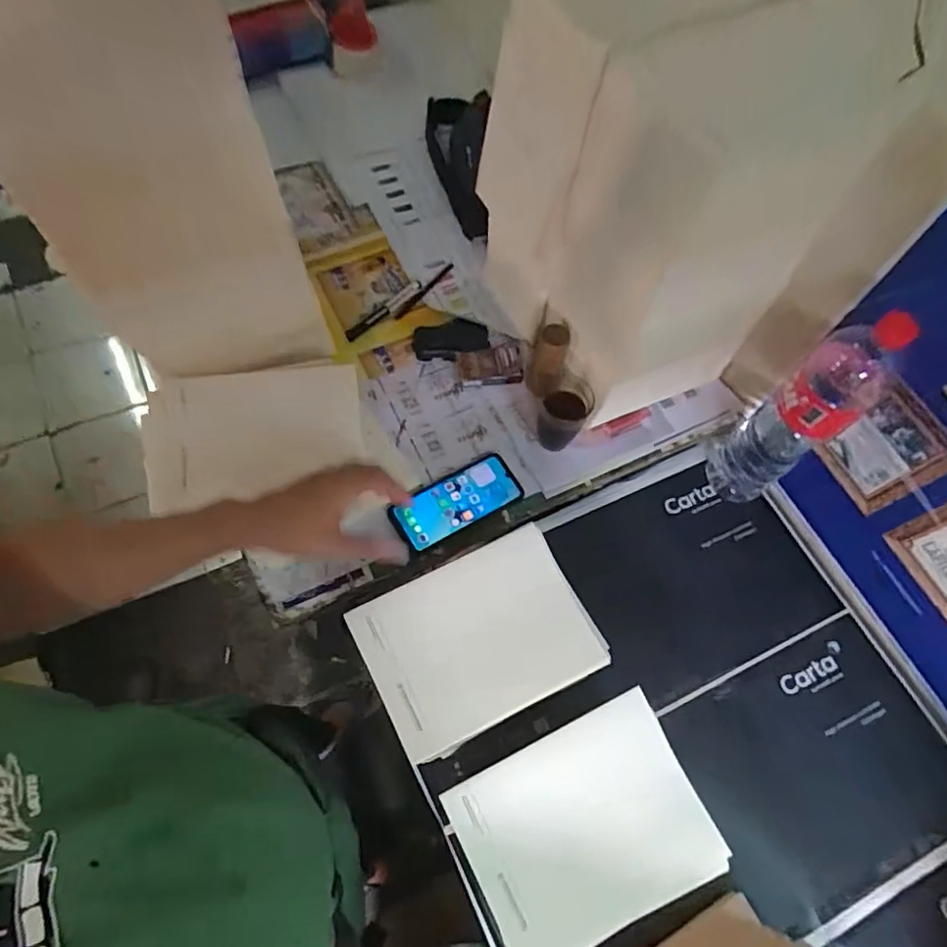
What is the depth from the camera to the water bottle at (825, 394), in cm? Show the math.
Opposite edges: (716, 494), (913, 318)
Real size parallel to the image plane ~ 32.7 cm
Size in the image = sqrt((913 - 716)**2 + (494 - 318)**2) = 264 px
Focal length ~ 560 px
Distance = focal length * real size / size in the image = 560 * 32.7 / 264 = 69.4 cm
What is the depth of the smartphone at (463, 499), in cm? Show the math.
Opposite edges: (398, 536), (512, 471)
Real size parallel to the image plane ~ 17.4 cm
Size in the image = sqrt((512 - 398)**2 + (536 - 471)**2) = 131 px
Distance = focal length * real size / size in the image = 560 * 17.4 / 131 = 74.4 cm
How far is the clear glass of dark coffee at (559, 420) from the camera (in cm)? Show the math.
Opposite edges: (559, 389), (558, 452)
Real size parallel to the image plane ~ 8.4 cm
Size in the image = sqrt((559 - 558)**2 + (452 - 389)**2) = 63 px
Distance = focal length * real size / size in the image = 560 * 8.4 / 63 = 74.7 cm
